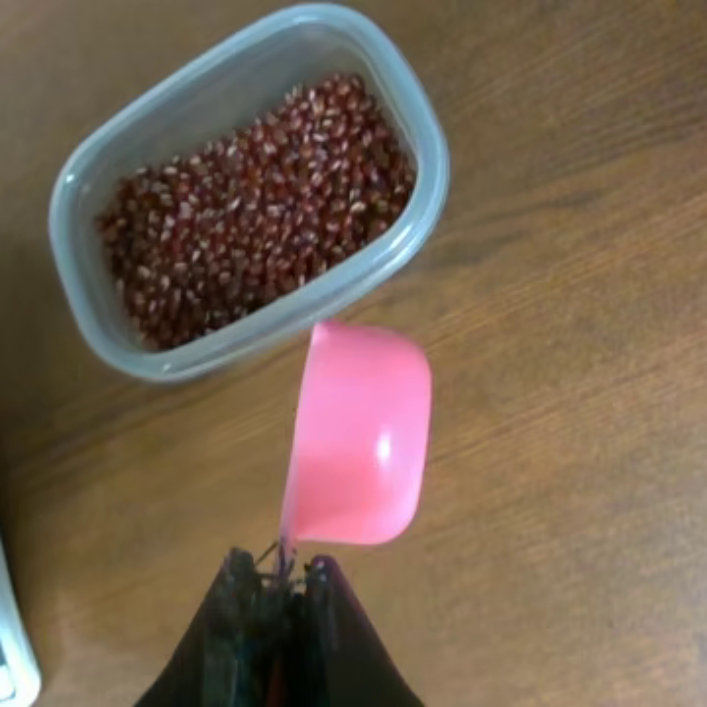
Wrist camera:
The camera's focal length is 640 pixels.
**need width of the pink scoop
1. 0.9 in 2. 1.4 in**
1

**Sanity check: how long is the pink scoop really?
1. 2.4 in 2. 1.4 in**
2

